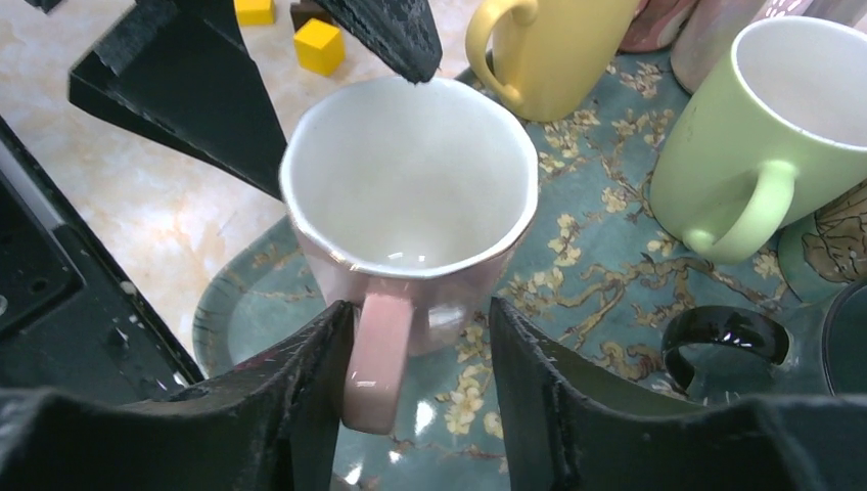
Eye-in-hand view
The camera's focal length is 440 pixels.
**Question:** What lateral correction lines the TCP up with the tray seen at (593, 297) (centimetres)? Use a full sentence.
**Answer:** Laterally, the tray seen at (593, 297) lies away from the gripper tips by 9.2 cm to the right.

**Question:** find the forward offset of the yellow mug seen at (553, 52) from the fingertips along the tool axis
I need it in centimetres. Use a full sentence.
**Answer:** Along the tool axis, the yellow mug seen at (553, 52) sits beyond the tool tip by 16.0 cm.

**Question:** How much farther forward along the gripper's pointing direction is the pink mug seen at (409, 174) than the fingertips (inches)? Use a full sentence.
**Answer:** The axial distance from the jaws to the pink mug seen at (409, 174) is 2.0 in.

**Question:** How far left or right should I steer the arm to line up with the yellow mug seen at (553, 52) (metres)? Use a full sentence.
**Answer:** Compared with the fingertips, the yellow mug seen at (553, 52) sits off to the side by 0.071 m to the right.

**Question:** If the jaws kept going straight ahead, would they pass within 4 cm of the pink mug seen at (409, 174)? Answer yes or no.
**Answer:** Yes

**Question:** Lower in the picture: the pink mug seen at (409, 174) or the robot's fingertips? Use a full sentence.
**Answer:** The robot's fingertips are lower in the picture.

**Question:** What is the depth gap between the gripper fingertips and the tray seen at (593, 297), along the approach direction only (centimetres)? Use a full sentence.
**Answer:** The tray seen at (593, 297) lies ahead of the gripper tips, along the gripper axis, by 5.6 cm.

